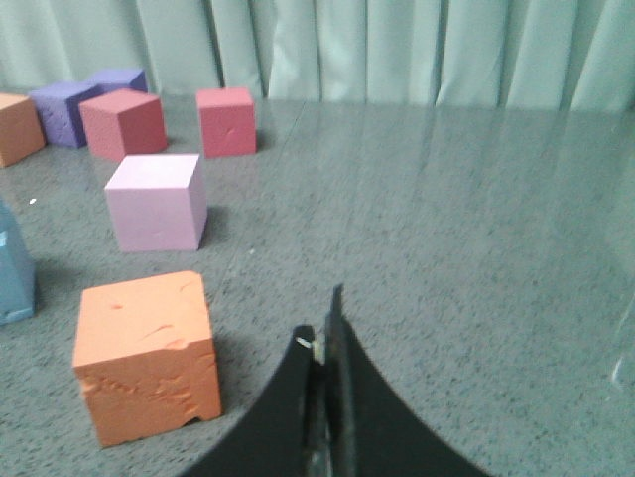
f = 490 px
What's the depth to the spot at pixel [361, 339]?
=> The camera is 322 millimeters from the spot at pixel [361, 339].
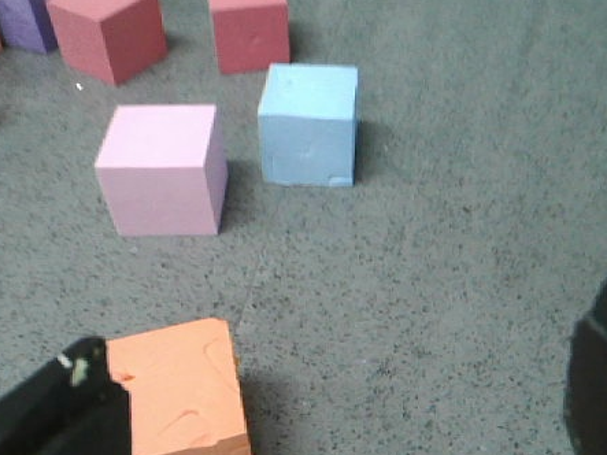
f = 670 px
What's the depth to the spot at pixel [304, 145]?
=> The camera is 437 millimeters from the spot at pixel [304, 145].
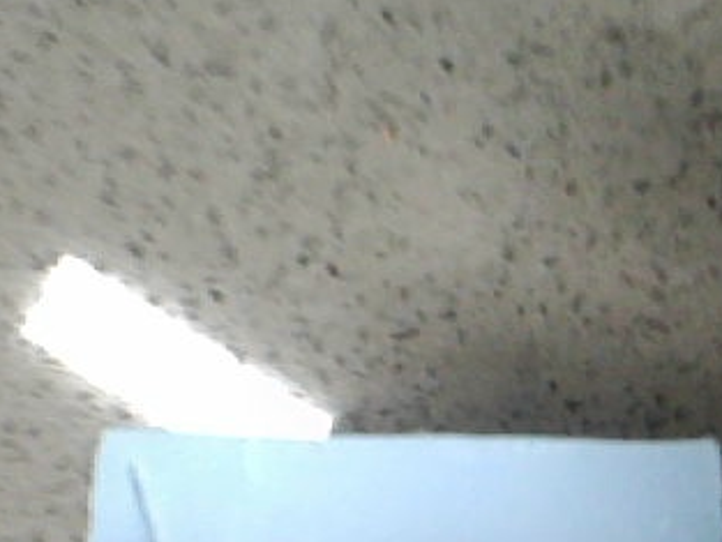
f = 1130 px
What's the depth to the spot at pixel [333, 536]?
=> The camera is 90 millimeters from the spot at pixel [333, 536].
